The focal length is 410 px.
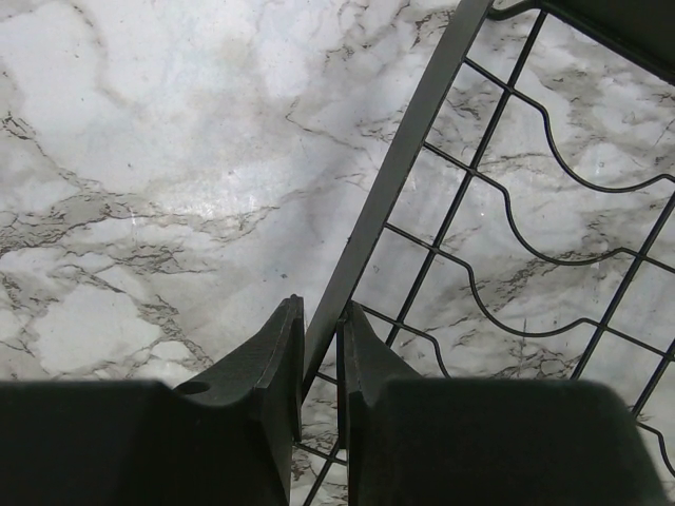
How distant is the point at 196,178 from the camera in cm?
18.5

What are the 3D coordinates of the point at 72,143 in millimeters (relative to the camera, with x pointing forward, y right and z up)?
(178, -117, 50)

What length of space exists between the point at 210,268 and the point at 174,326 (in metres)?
0.034

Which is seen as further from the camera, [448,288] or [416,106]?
[448,288]

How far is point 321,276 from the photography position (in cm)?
19.7

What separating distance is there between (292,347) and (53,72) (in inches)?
6.48

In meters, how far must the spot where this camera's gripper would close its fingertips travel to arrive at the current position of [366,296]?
0.056

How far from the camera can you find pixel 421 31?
179 mm

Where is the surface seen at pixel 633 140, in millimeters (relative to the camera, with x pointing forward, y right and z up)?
(195, 139, 56)

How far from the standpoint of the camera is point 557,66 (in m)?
0.186

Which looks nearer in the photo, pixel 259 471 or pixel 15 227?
pixel 259 471

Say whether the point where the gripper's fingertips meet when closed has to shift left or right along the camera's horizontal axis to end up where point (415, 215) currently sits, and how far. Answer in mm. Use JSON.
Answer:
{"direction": "right", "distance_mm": 42}

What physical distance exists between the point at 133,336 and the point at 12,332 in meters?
0.056

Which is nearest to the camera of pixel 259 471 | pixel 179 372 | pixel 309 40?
pixel 259 471

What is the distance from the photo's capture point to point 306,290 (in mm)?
198

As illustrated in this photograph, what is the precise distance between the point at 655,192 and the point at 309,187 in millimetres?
169

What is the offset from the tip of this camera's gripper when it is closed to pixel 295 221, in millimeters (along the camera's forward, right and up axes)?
(42, -14, 36)

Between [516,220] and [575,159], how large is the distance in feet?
0.130

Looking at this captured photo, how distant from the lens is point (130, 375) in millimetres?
200

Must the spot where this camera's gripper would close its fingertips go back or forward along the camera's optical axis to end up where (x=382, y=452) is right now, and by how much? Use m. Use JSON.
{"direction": "back", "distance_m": 0.112}

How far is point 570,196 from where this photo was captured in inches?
7.80

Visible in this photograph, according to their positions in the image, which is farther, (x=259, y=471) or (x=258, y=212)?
(x=258, y=212)

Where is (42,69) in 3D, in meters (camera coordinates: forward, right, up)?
(0.172, -0.126, 0.080)

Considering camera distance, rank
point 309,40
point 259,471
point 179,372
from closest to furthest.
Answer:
1. point 259,471
2. point 309,40
3. point 179,372

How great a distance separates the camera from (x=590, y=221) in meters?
0.201

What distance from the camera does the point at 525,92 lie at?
0.614 ft

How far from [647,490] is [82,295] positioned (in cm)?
21.6
